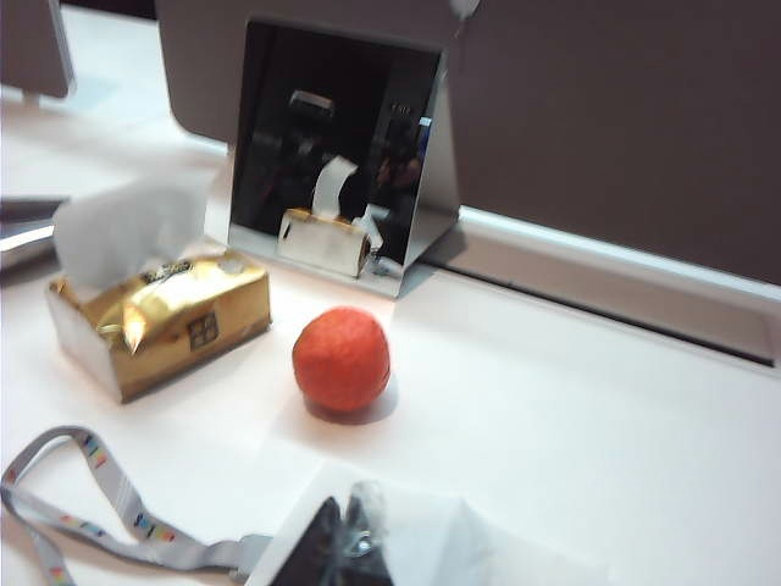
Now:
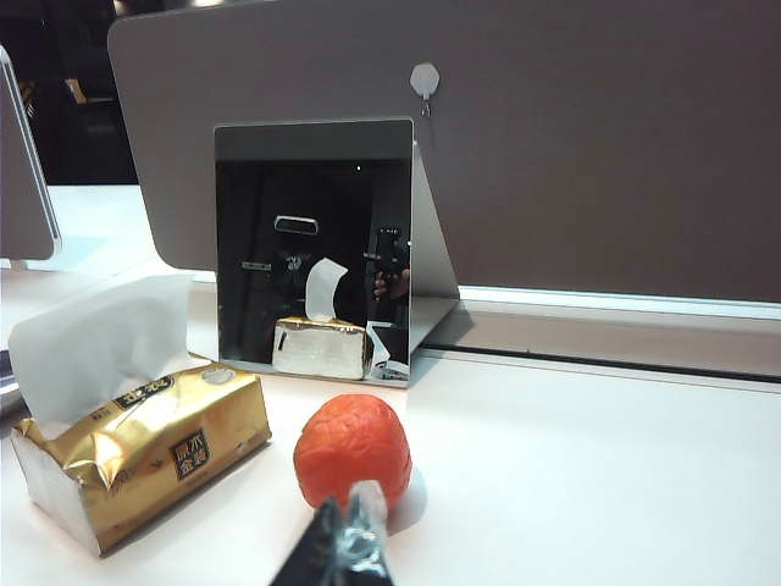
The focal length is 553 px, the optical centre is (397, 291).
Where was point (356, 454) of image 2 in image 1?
[346, 361]
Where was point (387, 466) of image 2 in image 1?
[370, 374]
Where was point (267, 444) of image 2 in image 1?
[268, 330]
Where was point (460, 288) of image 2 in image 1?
[462, 209]
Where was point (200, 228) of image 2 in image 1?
[219, 100]
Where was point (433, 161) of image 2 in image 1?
[461, 80]
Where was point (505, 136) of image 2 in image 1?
[536, 68]
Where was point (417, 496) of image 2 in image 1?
[391, 395]
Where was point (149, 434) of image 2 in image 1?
[169, 311]
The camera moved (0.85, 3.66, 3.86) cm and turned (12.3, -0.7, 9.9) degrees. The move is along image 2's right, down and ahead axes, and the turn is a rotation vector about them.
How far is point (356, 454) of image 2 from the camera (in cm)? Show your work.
Match in image 1: (346, 361)
Lens distortion: small
Corrected for the turn = (346, 361) rotated by (-12.3, 0.7, -9.9) degrees = (374, 494)
Shift in y = 494 − 454 = 40 px
Pixels from centre = 494 − 291 = 203 px
Depth = (focal length × move down − pixels from centre × move ahead) / shift = (553 × 3.66 − 203 × 3.86) / 40 = (2023.98 − 783.58) / 40 = 1240.4 / 40 = 31.0 cm
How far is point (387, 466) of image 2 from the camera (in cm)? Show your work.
Match in image 1: (370, 374)
Lens distortion: small
Corrected for the turn = (370, 374) rotated by (-12.3, 0.7, -9.9) degrees = (402, 504)
Shift in y = 504 − 466 = 38 px
Pixels from centre = 504 − 291 = 213 px
Depth = (focal length × move down − pixels from centre × move ahead) / shift = (553 × 3.66 − 213 × 3.86) / 38 = (2023.98 − 822.18) / 38 = 1201.8 / 38 = 31.6 cm
